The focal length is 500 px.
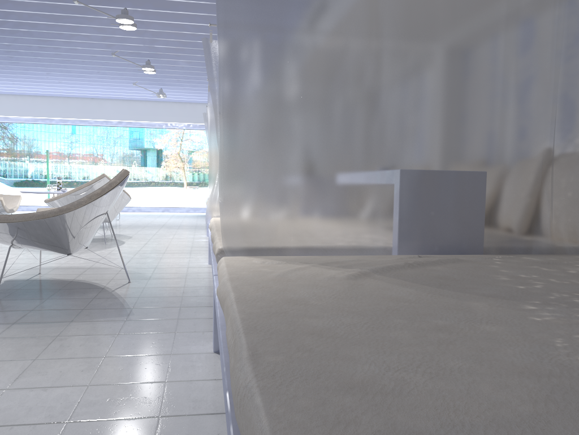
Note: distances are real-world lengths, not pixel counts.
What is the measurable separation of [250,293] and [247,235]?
76 cm

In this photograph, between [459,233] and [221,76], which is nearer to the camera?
[221,76]

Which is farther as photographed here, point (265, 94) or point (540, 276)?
point (265, 94)

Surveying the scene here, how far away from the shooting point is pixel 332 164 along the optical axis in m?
2.07

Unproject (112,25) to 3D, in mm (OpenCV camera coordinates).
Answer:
(-2044, -2214, 5799)

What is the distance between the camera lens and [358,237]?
2.14m

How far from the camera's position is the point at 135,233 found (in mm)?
6576

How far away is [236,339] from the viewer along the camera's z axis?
3.00 feet

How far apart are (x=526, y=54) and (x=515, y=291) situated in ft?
4.44

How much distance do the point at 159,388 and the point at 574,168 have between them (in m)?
2.01

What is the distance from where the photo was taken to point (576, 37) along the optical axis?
223cm

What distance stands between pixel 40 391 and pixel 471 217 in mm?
1810

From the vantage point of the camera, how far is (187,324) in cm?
238

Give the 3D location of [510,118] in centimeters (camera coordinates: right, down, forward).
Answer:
(98, -44, 221)

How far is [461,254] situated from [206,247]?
346 cm

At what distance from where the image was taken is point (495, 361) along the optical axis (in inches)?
30.1

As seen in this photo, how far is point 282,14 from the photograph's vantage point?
2.03m

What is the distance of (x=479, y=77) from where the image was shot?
7.16 feet

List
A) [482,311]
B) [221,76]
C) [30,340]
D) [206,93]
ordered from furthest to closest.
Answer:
[206,93] > [30,340] > [221,76] > [482,311]

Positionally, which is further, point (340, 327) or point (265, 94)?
point (265, 94)

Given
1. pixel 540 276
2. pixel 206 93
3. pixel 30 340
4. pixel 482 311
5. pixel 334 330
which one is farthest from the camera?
pixel 206 93

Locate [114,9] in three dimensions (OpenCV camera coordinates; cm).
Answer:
(-191, -226, 546)

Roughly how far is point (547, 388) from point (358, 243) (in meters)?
1.50
